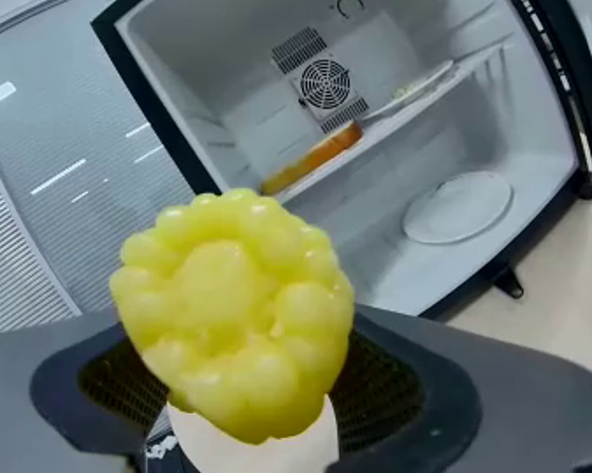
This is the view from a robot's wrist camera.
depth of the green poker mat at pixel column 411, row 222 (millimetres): No green poker mat visible
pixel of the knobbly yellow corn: column 236, row 312
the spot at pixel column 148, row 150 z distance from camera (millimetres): 1027
